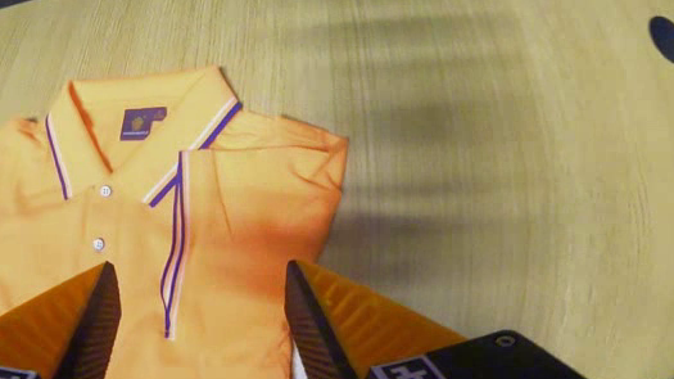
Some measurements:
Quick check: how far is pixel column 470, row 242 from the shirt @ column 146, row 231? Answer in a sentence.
Measured in 3D, the distance from pixel column 470, row 242 to the shirt @ column 146, row 231 is 8.5 inches.
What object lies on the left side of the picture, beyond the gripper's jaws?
It is a folded polo shirt.
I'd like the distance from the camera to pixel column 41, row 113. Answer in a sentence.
Relative to the camera, pixel column 41, row 113 sits at a depth of 12.1 inches.
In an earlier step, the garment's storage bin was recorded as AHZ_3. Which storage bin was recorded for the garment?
AHZ_3
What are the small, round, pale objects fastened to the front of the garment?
Buttons
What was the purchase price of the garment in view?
The purchase price cannot be determined from the photo.
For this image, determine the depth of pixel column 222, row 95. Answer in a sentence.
From the viewpoint of this photo, pixel column 222, row 95 is 11.3 inches away.
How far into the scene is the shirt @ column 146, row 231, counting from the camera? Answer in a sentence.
Looking through the camera, the shirt @ column 146, row 231 is about 10.5 inches away.
